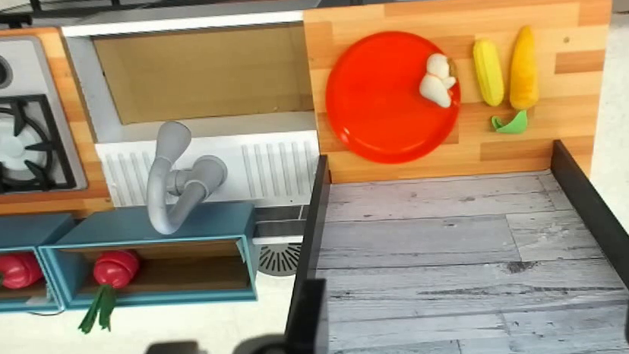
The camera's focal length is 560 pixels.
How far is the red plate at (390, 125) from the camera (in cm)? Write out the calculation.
Actual size ≈ 17.2 cm
Opposite edges: (361, 40), (421, 156)
Apparent size = √((421 − 361)² + (156 − 40)²) = 131 px
Distance from the camera = focal length × actual size / apparent size = 560 × 17.2 / 131 = 73.5 cm
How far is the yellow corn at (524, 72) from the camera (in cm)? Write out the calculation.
Actual size ≈ 10.2 cm
Opposite edges: (524, 26), (524, 109)
Apparent size = 109 − 26 = 83 px
Distance from the camera = focal length × actual size / apparent size = 560 × 10.2 / 83 = 68.8 cm
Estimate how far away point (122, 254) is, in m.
0.762
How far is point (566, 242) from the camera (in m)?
0.635
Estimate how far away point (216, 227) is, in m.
0.703
